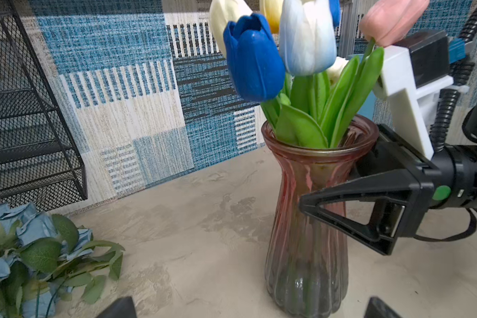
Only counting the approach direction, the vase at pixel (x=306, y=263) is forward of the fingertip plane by 11.8 cm.
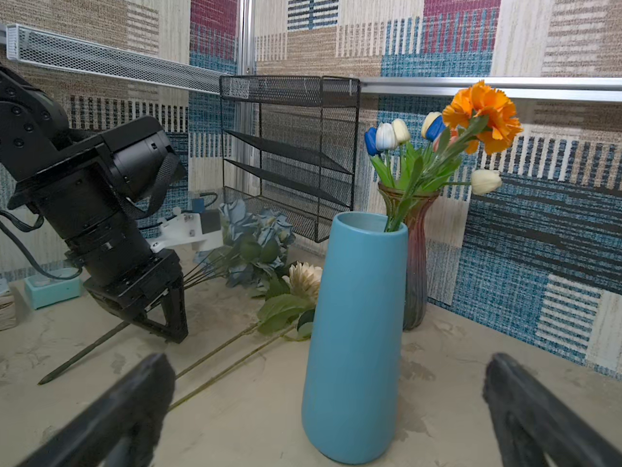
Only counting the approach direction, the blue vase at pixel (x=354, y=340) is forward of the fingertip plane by 14.1 cm.
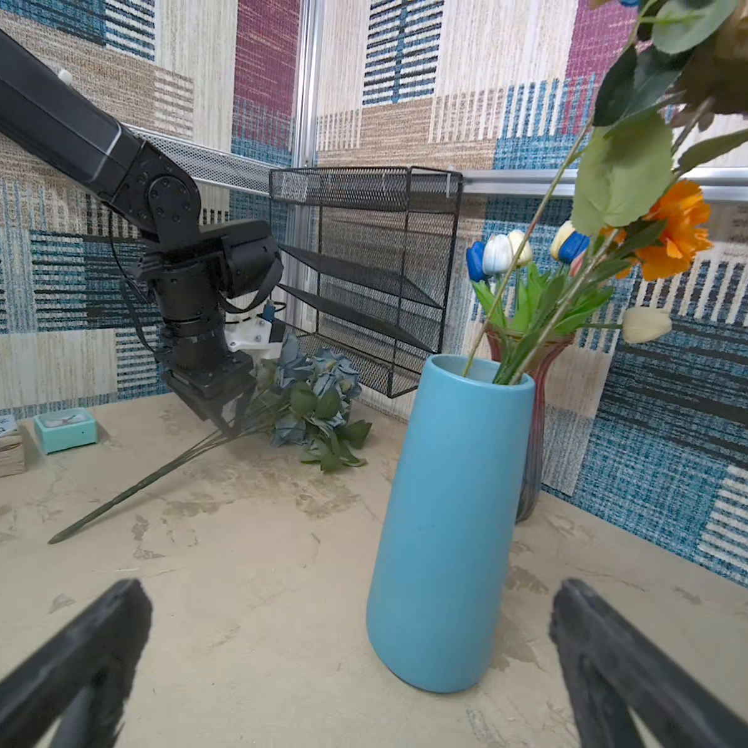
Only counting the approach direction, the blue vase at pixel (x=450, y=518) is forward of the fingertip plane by 13.7 cm.
